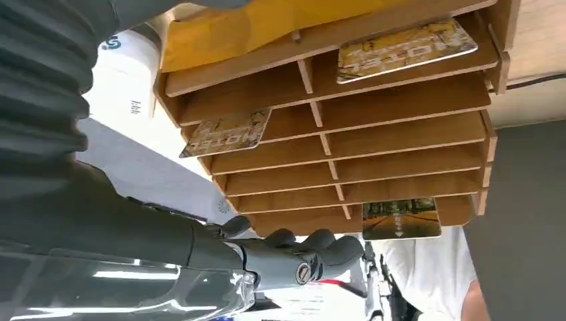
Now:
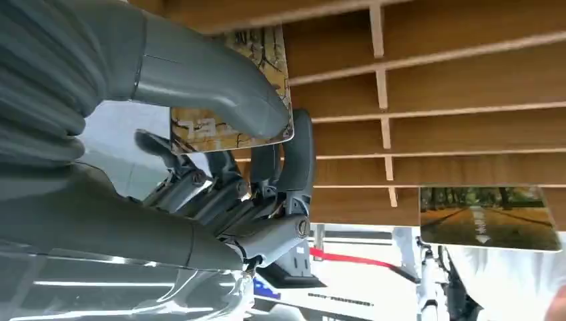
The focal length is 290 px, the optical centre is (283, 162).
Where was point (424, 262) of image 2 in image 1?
[368, 275]
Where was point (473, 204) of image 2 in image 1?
[395, 212]
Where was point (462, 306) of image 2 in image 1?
[403, 313]
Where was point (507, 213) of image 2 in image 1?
[414, 216]
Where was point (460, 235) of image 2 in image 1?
[386, 232]
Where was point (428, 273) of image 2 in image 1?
[373, 285]
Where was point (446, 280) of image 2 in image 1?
[390, 292]
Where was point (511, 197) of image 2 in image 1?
[417, 205]
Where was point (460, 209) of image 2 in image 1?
[387, 216]
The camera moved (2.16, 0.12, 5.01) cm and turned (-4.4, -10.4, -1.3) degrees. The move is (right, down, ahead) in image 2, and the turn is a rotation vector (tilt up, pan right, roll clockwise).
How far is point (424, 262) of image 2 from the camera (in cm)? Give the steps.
Same point in image 1: (368, 275)
Lens distortion: small
Without the rotation = (368, 275) rotated by (4.4, 10.4, 1.3) degrees = (423, 260)
Shift in y = 260 - 262 = -2 px, too small to triangulate
Depth: about 175.2 cm
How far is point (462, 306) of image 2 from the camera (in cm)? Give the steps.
Same point in image 1: (403, 313)
Lens distortion: small
Without the rotation = (403, 313) rotated by (4.4, 10.4, 1.3) degrees = (461, 302)
Shift in y = 302 - 306 = -4 px, too small to triangulate
Depth: about 163.9 cm
